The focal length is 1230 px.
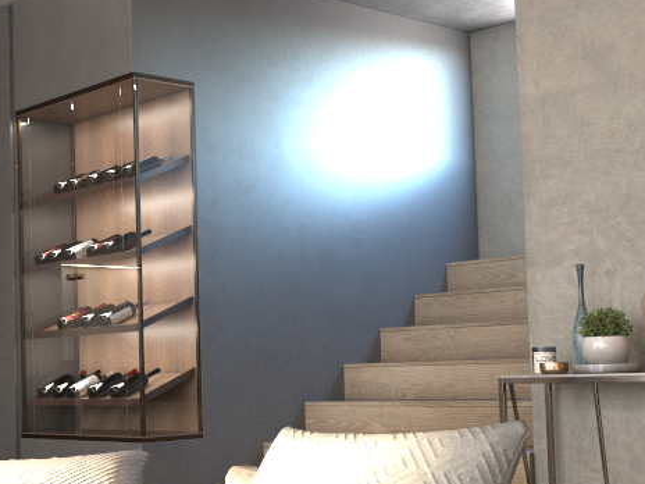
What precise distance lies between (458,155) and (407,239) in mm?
676

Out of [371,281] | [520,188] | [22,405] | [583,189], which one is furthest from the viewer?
[520,188]

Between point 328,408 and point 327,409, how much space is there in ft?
0.04

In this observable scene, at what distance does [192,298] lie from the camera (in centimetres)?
553

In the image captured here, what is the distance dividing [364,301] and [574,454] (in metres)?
1.95

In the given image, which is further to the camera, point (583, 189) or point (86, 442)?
point (86, 442)

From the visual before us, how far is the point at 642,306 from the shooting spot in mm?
4214

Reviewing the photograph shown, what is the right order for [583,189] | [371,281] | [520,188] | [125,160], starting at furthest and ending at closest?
1. [520,188]
2. [371,281]
3. [125,160]
4. [583,189]

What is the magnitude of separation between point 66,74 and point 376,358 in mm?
2117

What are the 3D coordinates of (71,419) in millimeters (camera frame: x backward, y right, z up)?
(-5656, -1174, -829)

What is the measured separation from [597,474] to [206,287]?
198 cm

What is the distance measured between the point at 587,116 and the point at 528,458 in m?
1.30

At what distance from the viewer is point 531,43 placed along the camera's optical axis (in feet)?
15.8

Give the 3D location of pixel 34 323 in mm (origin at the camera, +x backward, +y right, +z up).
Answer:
(-5926, -1412, -398)

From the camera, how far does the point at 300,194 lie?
608 cm

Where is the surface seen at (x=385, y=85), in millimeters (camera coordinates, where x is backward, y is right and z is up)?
(-6604, 332, 829)

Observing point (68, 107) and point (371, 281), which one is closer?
point (68, 107)

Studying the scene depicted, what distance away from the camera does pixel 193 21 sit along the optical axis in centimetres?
570

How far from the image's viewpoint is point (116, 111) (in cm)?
551

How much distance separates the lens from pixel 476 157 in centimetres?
710

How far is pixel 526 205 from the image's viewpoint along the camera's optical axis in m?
4.80

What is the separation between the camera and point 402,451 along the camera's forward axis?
5.98 feet

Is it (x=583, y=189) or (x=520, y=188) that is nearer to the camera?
(x=583, y=189)
